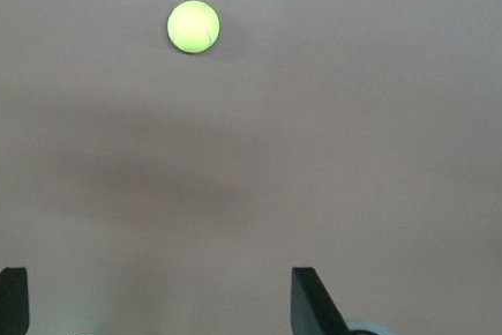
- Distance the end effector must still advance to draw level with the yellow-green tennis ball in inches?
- 15.9 inches
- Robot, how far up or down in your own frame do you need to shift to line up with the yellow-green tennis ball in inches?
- up 5.2 inches
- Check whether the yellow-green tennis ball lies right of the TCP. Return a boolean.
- true
